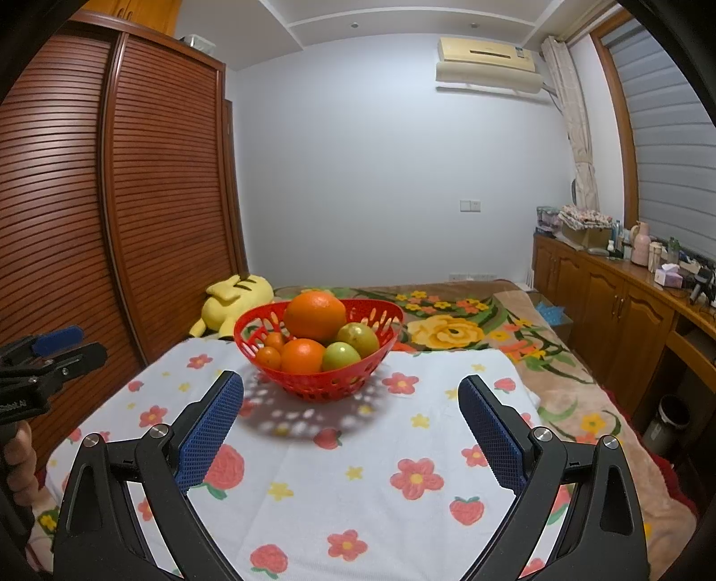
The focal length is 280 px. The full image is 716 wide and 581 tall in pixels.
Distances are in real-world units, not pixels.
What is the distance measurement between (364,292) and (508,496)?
1350 mm

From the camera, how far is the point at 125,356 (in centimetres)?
70.8

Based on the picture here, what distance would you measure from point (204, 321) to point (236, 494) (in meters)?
0.988

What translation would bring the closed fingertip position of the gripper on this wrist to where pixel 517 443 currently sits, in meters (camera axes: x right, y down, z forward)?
(0.050, 0.009, -0.064)

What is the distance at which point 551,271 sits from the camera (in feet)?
5.337

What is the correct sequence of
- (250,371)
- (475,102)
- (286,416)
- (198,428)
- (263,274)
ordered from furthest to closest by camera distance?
(263,274) → (475,102) → (250,371) → (286,416) → (198,428)

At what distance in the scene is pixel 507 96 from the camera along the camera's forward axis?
1.511 metres

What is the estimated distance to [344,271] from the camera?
232.9cm

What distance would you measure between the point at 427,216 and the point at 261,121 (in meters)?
1.629

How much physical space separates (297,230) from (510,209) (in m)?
1.787

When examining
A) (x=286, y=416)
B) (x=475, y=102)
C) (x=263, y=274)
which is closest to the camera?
(x=286, y=416)

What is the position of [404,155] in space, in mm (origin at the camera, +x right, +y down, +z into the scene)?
(411, -1082, 1889)

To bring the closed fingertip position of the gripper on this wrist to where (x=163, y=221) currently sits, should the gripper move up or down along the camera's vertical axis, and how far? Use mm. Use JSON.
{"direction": "up", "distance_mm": 328}

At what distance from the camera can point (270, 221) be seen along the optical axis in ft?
7.446

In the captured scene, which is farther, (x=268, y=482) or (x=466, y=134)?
(x=466, y=134)

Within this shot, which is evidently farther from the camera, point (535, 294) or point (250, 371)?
point (535, 294)

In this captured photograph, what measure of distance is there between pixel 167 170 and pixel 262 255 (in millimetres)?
1583

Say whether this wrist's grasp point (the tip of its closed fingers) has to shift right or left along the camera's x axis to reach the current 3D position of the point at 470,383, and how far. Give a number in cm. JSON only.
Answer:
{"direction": "right", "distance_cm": 4.8}

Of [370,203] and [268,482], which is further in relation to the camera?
[370,203]

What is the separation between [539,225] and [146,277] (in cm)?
253.7

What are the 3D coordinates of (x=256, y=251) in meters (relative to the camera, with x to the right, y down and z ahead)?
(-0.863, -0.410, 2.402)

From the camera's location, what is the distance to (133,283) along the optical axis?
72.7 centimetres

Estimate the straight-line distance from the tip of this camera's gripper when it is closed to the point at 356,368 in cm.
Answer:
17.8

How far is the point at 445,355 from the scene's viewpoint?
44.8 cm

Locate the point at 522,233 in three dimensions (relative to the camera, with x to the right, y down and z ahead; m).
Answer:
(1.412, -0.524, 1.917)

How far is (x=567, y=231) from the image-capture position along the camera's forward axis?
4.430 ft

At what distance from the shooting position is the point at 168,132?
78.4 cm
